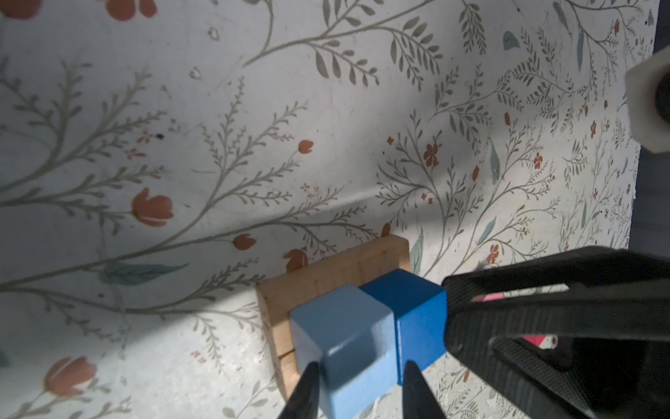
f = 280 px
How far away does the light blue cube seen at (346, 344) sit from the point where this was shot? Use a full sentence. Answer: The distance between the lens and the light blue cube seen at (346, 344) is 9.2 centimetres.
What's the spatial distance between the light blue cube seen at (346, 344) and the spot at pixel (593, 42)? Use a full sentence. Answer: The actual distance between the light blue cube seen at (346, 344) and the spot at pixel (593, 42) is close to 36.1 centimetres.
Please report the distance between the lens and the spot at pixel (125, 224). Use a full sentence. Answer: The distance from the camera to the spot at pixel (125, 224) is 9.7 centimetres.
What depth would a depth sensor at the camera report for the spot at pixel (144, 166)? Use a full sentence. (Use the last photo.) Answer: From where the picture was taken, the spot at pixel (144, 166) is about 9.8 centimetres away.
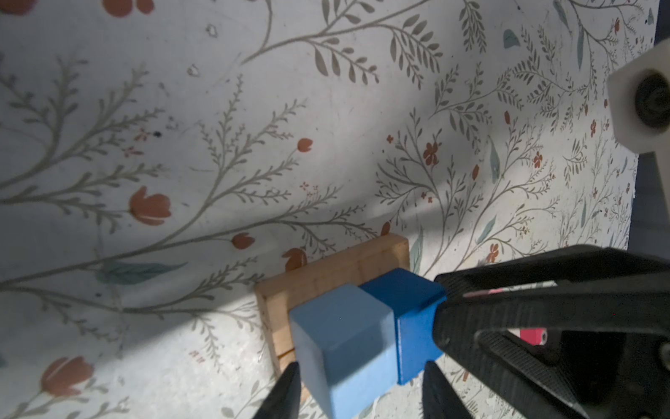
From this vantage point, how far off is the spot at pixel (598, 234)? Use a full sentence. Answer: In this image, the depth of the spot at pixel (598, 234) is roughly 34.8 centimetres.
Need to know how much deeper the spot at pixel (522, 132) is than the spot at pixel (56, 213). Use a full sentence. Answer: Measured from the camera, the spot at pixel (522, 132) sits behind the spot at pixel (56, 213) by 12.5 centimetres.
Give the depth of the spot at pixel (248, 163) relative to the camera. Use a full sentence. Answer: The distance from the camera to the spot at pixel (248, 163) is 11.3 centimetres.
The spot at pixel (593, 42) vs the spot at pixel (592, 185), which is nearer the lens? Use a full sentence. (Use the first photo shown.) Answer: Out of the spot at pixel (593, 42) and the spot at pixel (592, 185), closest to the camera is the spot at pixel (593, 42).
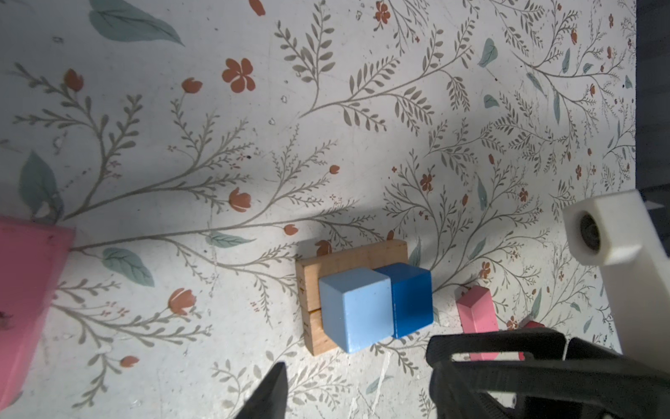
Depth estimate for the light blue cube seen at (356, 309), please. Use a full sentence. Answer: The z-distance from the camera to the light blue cube seen at (356, 309) is 14.0 centimetres.
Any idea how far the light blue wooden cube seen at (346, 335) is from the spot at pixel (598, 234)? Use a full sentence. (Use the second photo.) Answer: A string stretched from the light blue wooden cube seen at (346, 335) to the spot at pixel (598, 234) would measure 43.2 centimetres.
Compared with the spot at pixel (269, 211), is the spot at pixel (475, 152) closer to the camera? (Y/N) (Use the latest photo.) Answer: N
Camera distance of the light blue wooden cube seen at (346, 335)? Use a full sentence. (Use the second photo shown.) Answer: Along the camera's viewing axis, the light blue wooden cube seen at (346, 335) is 9.3 centimetres out.
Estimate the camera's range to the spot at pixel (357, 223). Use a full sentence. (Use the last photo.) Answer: The estimated depth of the spot at pixel (357, 223) from the camera is 19.0 centimetres.
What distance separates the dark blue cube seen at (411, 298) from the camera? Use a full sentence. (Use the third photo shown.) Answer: The depth of the dark blue cube seen at (411, 298) is 15.6 centimetres.
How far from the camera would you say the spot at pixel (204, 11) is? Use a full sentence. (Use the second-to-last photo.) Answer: The depth at the spot at pixel (204, 11) is 10.0 centimetres.
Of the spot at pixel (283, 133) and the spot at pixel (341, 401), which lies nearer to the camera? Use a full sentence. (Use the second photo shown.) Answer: In the depth comparison of the spot at pixel (283, 133) and the spot at pixel (341, 401), the closer one is the spot at pixel (341, 401).
